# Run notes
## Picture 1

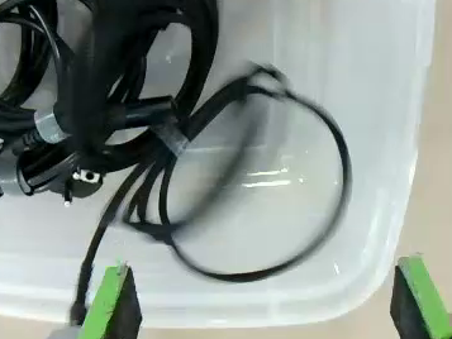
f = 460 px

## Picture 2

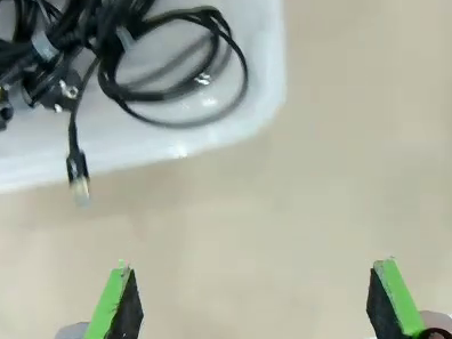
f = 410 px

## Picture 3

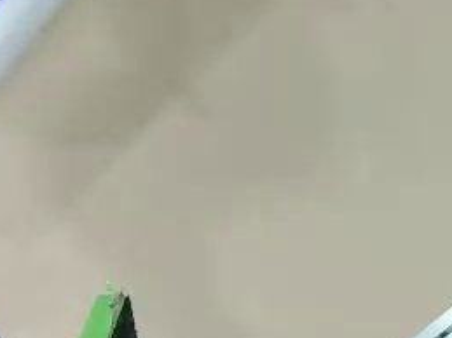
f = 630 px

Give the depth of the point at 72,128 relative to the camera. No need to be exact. ~469 mm
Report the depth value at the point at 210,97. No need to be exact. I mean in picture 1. ~263 mm
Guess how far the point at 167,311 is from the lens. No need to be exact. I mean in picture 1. ~209 mm
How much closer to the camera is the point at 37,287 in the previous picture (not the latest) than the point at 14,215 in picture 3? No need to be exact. 68 mm
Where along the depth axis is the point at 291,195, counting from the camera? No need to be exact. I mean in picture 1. ~307 mm
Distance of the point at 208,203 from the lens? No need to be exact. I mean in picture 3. ~454 mm
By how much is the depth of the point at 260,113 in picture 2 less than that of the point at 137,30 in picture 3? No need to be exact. 179 mm
